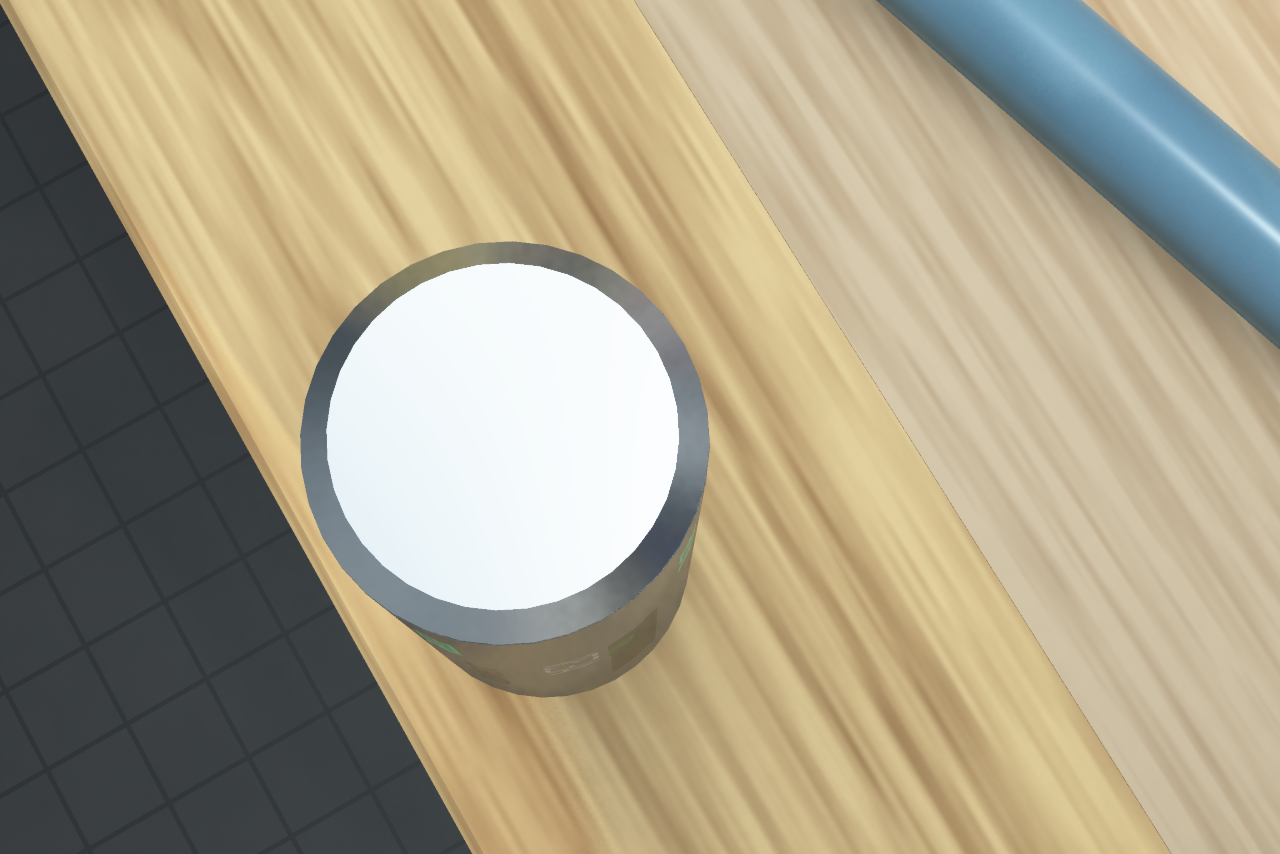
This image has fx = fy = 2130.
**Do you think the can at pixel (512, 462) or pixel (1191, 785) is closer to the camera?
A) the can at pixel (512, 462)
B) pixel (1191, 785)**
A) the can at pixel (512, 462)

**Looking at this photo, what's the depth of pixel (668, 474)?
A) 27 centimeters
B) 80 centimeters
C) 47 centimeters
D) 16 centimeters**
A) 27 centimeters

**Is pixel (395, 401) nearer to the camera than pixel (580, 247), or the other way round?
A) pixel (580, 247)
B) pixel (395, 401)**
B) pixel (395, 401)

